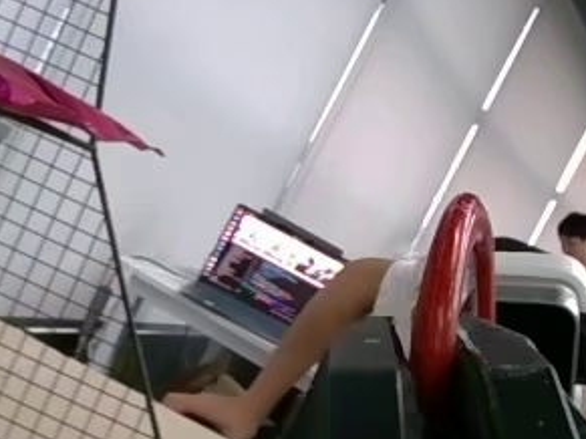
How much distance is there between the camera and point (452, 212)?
9.5 cm

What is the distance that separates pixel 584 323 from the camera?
0.186 m

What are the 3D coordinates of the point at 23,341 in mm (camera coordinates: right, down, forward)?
(-245, 112, 741)

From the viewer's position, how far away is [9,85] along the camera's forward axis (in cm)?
30.3

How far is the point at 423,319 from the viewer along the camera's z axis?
0.275ft

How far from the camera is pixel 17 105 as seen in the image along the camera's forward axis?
30.1 cm

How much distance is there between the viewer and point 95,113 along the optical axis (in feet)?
1.196

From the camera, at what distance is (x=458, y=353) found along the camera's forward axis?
0.265 feet

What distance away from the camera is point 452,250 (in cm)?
8.8

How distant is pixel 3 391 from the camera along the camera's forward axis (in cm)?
61.1
